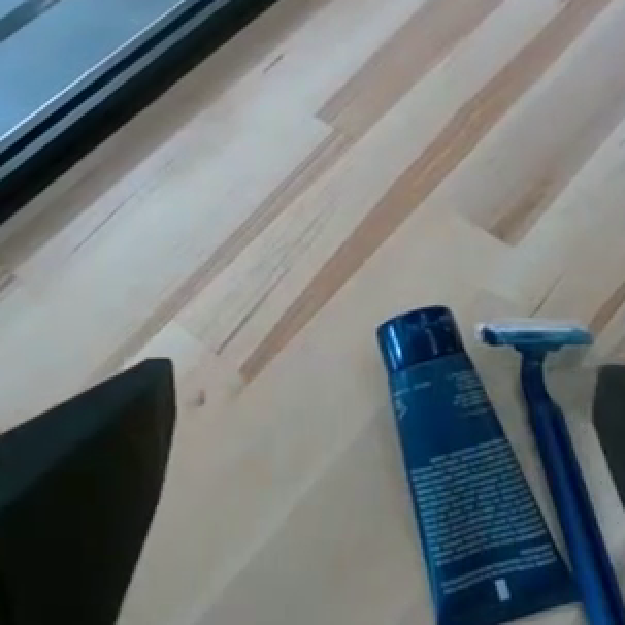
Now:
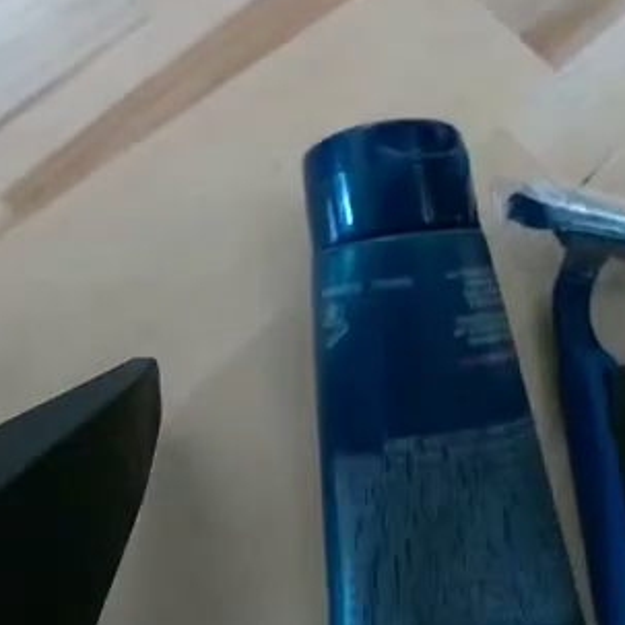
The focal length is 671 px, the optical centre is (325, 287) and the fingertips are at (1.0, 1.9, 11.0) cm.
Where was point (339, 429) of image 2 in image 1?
[410, 456]
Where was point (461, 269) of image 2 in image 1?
[454, 373]
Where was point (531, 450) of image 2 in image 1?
[506, 453]
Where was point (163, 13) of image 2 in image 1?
[297, 264]
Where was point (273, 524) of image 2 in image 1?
[390, 511]
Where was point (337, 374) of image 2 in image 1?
[405, 431]
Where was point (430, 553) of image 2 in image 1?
[462, 509]
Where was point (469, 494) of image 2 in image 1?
[476, 477]
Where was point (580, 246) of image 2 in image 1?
[528, 349]
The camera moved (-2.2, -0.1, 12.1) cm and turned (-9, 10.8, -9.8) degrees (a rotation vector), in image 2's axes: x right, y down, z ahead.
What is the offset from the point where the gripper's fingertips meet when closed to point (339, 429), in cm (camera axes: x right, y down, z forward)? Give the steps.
Match in image 1: (410, 456)
Lens distortion: small
Corrected for the turn = (410, 456) rotated by (9, -10.8, 9.8) degrees = (263, 348)
Shift in y = 348 - 429 = -81 px
Pixels from centre = 348 - 287 = 61 px
Depth = (focal length * move down - pixels from centre * move ahead) / shift = (671 * (-0.1) - 61 * 12.1) / (-81) = (-67.1 - 738.1) / (-81) = -805.2 / (-81) = 9.9 cm
Right of the camera = (x - centre x) * depth / focal length = (339 - 325) * 9.9 / 671 = 0.2 cm
Down from the camera = (y - centre y) * depth / focal length = (429 - 287) * 9.9 / 671 = 2.1 cm
Offset = (right, down, depth) - fingertips = (0.2, 2.1, 9.9) - (1.0, 1.9, 11.0) = (-0.8, 0.2, -1.1) cm
Would closing now pinch that exact spot? yes
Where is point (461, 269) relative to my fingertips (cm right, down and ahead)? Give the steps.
Match in image 1: (454, 373)
Lens distortion: small
Corrected for the turn = (454, 373) rotated by (9, -10.8, 9.8) degrees = (319, 276)
Shift in x = 319 - 461 = -142 px
Pixels from centre = 319 - 325 = -6 px
Depth = (focal length * move right - pixels from centre * move ahead) / shift = (671 * (-2.2) - (-6) * 12.1) / (-142) = (-1476.2 - (-72.6)) / (-142) = -1403.6 / (-142) = 9.9 cm
Right of the camera = (x - centre x) * depth / focal length = (461 - 325) * 9.9 / 671 = 2.0 cm
Down from the camera = (y - centre y) * depth / focal length = (269 - 287) * 9.9 / 671 = -0.3 cm
Offset = (right, down, depth) - fingertips = (2.0, -0.3, 9.9) - (1.0, 1.9, 11.0) = (1.0, -2.2, -1.1) cm
Would closing now pinch that exact spot? no
